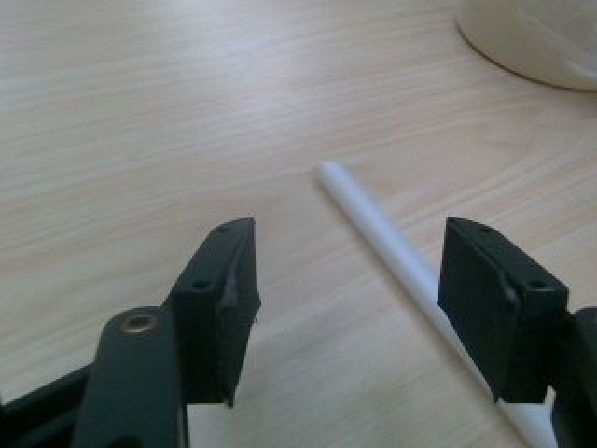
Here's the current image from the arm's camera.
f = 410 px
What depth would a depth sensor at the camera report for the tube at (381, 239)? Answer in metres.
0.158m

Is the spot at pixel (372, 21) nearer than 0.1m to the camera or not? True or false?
false

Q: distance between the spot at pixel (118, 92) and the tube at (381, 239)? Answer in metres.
0.156m

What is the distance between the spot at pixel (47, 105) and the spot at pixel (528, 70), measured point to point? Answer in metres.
0.266m

